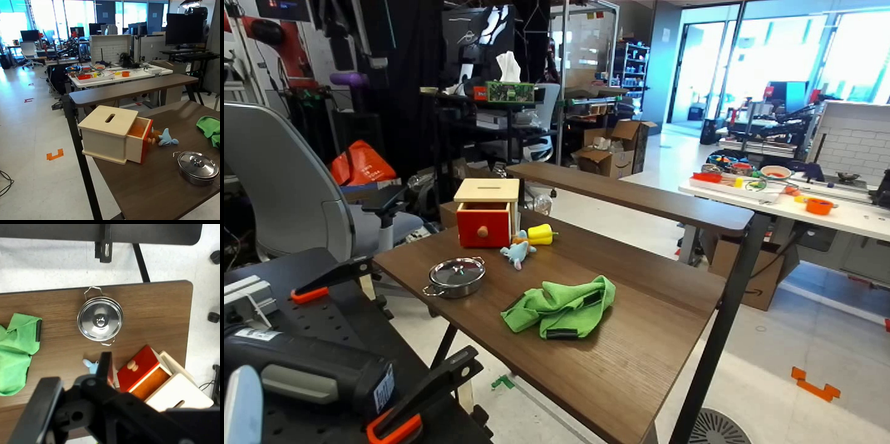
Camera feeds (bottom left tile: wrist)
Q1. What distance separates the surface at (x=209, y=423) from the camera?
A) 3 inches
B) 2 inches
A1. A)

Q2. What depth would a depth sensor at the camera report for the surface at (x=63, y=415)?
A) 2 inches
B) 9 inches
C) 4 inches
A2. C)

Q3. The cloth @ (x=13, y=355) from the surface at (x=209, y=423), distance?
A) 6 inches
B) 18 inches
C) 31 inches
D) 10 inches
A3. B)

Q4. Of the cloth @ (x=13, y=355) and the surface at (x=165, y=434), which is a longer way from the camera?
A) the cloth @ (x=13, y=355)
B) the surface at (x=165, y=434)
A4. A)

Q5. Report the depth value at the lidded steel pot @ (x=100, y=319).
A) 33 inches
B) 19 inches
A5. B)

